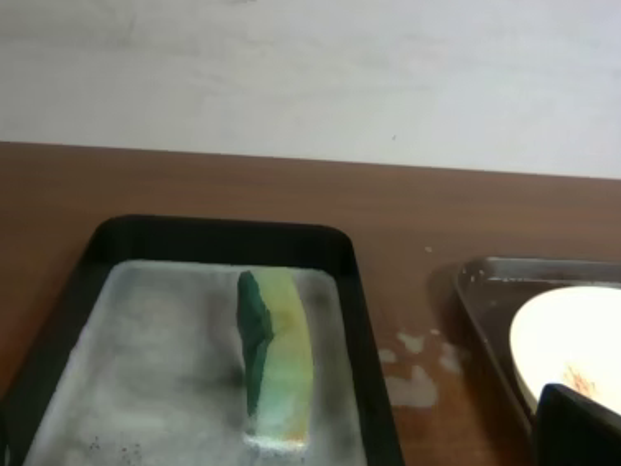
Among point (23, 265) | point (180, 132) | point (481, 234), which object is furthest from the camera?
point (180, 132)

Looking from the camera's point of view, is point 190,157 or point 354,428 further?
point 190,157

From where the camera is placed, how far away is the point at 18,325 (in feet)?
1.110

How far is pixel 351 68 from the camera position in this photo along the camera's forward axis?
57.2cm

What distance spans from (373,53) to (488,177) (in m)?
0.195

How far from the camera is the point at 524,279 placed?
0.443 meters

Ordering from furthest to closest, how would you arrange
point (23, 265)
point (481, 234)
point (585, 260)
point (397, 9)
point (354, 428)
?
point (397, 9), point (481, 234), point (585, 260), point (23, 265), point (354, 428)

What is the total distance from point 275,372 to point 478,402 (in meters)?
0.137

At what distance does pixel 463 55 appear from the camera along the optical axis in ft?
1.876

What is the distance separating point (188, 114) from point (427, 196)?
0.900 ft

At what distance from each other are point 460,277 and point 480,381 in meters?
0.104

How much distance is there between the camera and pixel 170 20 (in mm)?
534

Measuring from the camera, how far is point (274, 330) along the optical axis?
289mm

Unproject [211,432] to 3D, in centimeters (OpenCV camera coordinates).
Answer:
(-5.3, 10.6, 28.1)

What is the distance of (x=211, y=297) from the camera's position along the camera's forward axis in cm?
37.8

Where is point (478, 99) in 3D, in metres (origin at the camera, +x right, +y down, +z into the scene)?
(0.183, -0.147, 0.599)

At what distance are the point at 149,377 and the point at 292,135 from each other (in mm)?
365

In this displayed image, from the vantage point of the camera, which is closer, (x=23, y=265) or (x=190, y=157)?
(x=23, y=265)

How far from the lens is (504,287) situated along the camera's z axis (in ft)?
1.408

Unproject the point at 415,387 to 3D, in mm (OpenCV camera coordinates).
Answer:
(64, 94, 332)

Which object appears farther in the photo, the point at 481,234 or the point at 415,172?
the point at 415,172

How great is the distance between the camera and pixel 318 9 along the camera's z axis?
538 millimetres

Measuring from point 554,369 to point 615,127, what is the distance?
39.3cm
